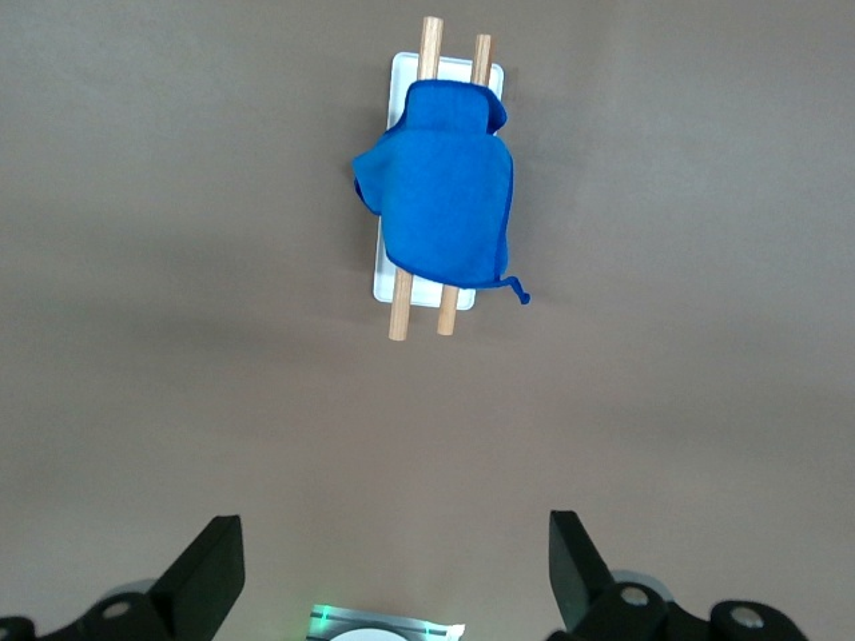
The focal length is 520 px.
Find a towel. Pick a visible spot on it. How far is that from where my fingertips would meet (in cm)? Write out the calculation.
Where the fingertips would meet: at (399, 521), depth ≈ 16.4 cm
Towel: at (434, 176), depth ≈ 37.9 cm
Forward = object depth - fingertip depth = 37.9 - 16.4 = 21.5 cm
Right of the fingertips ≈ 1.3 cm
Down from the fingertips ≈ -17.2 cm
Distance = √(forward² + right² + down²) = √(21.5² + 1.3² + (-17.2)²) = 27.6 cm
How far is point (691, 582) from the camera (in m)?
0.649
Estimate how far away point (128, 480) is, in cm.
59.6
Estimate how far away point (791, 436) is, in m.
0.596
